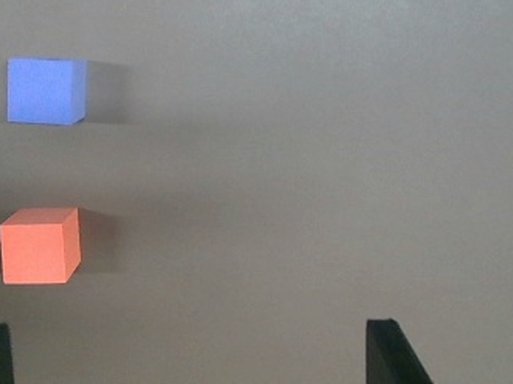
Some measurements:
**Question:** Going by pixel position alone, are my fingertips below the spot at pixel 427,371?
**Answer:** No.

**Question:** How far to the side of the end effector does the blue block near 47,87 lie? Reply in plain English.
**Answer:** Maybe 15.3cm left.

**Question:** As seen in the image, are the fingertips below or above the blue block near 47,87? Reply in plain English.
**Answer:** In the image, the fingertips are below the blue block near 47,87.

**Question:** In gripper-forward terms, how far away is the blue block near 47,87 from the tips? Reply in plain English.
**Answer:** Still 39.8cm.

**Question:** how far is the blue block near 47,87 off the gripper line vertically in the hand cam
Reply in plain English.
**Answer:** 3.7cm up.

